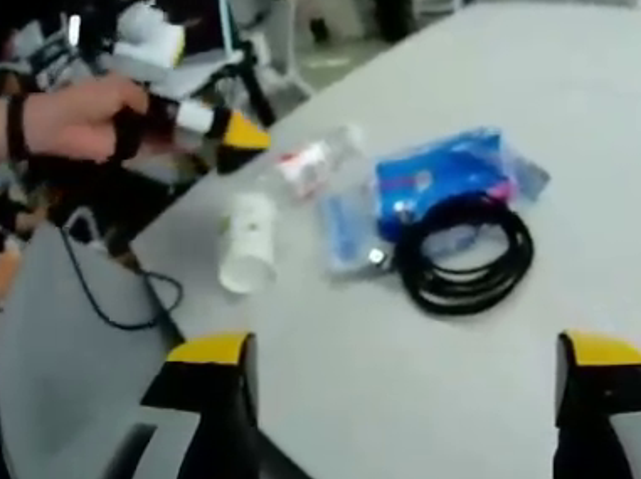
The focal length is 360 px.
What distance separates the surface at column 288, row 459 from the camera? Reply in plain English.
From the lens, the surface at column 288, row 459 is about 22 cm away.

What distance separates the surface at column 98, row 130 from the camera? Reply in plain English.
From the lens, the surface at column 98, row 130 is about 28 cm away.

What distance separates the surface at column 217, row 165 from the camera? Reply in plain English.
From the lens, the surface at column 217, row 165 is about 56 cm away.

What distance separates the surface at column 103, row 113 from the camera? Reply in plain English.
From the lens, the surface at column 103, row 113 is about 27 cm away.

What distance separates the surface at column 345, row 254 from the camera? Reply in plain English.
From the lens, the surface at column 345, row 254 is about 31 cm away.

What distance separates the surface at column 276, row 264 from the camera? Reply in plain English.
From the lens, the surface at column 276, row 264 is about 36 cm away.

